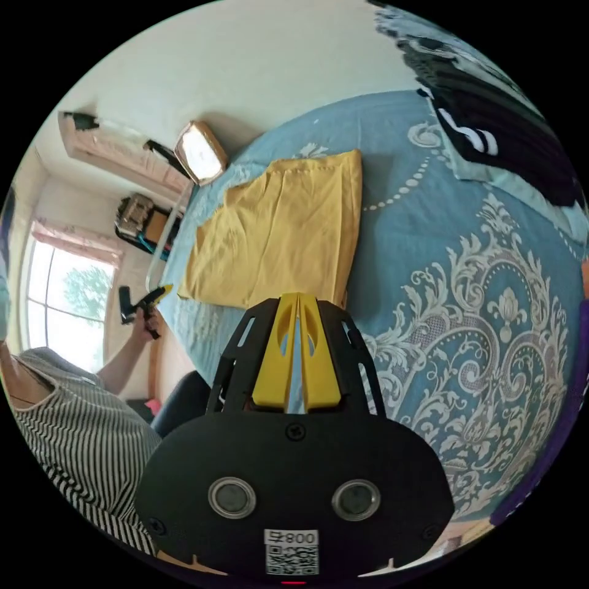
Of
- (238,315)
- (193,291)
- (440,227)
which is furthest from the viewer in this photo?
(193,291)

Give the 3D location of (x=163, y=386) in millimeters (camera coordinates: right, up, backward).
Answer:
(-2533, -1631, -2436)

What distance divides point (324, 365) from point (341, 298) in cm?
16.8

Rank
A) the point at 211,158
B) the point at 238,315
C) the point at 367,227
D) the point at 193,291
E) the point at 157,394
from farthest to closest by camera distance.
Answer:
the point at 157,394
the point at 211,158
the point at 193,291
the point at 238,315
the point at 367,227

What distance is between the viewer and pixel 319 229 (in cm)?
27.4

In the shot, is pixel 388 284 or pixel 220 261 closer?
pixel 388 284

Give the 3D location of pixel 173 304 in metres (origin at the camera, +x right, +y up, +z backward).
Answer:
(-0.588, -0.016, -0.693)

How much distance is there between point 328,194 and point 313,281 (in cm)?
17.4

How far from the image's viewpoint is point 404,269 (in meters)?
0.20

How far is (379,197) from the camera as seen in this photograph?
23.5 centimetres

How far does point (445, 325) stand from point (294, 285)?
0.23m

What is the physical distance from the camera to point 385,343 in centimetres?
19.4

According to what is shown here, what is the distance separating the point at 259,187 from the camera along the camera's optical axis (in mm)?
410

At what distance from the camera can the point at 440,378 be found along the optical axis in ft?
0.47

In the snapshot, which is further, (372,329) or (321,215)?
(321,215)

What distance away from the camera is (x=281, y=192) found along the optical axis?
36.1 centimetres

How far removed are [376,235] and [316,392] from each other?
240 mm

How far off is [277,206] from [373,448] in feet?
1.37

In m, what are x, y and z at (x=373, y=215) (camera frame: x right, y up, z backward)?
(0.122, 0.134, -0.236)

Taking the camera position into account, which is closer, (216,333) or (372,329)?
(372,329)

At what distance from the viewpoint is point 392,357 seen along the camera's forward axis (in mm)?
185

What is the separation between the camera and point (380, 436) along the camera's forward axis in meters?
0.04

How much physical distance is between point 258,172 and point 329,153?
29.3cm
